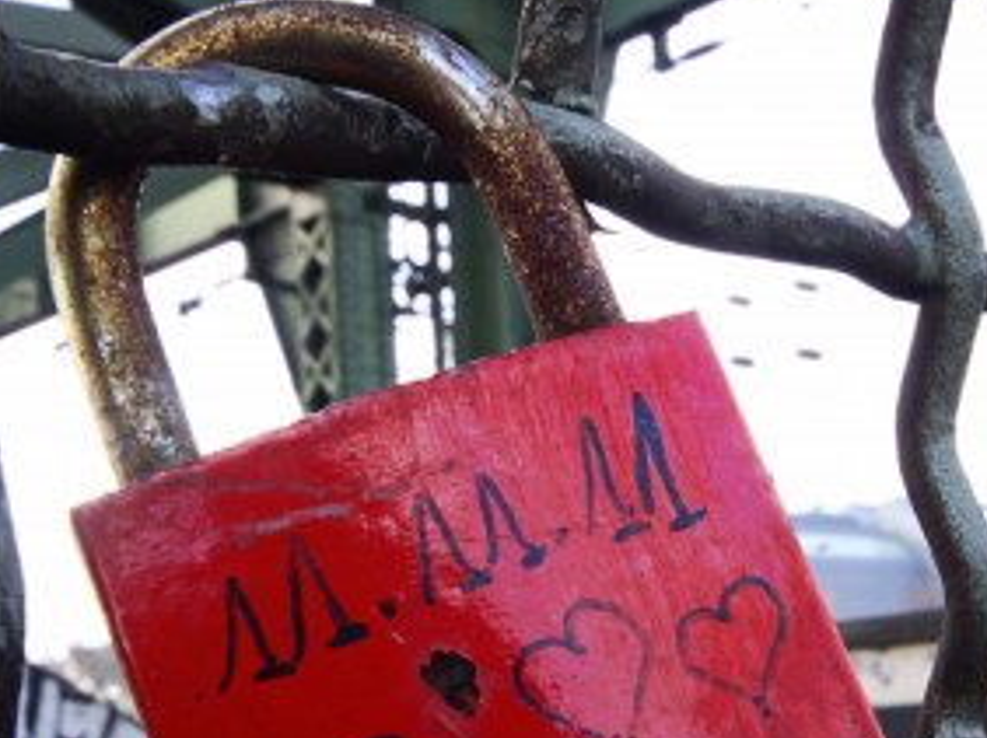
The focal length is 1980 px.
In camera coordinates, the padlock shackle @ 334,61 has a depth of 15 cm.
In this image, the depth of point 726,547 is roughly 14 cm.
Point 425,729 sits 13 cm from the camera.
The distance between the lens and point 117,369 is 15 cm.
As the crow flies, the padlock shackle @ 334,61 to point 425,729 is 5 cm.
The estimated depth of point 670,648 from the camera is 14 cm.
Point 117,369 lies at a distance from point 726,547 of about 5 cm.
